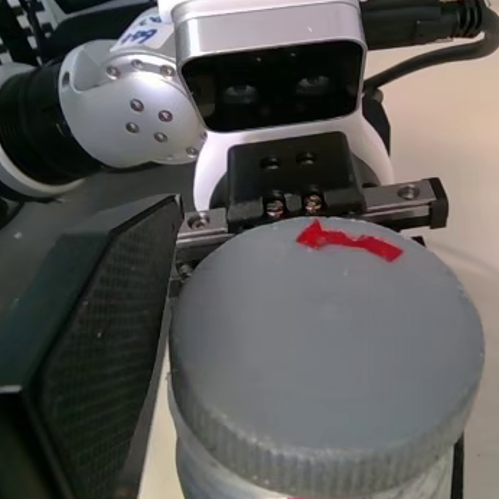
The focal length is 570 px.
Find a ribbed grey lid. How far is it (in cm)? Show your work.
Position in the image: (328, 365)
Edges: (170, 358), (482, 358)
Span in pixels = 482 - 170 = 312 px
Physical span ≈ 4.4 cm
Distance from the camera = focal length × physical span / span in pixels = 570 × 4.4 / 312 = 8.0 cm
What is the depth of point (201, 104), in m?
0.15
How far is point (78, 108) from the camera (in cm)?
23.2
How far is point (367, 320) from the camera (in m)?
0.08
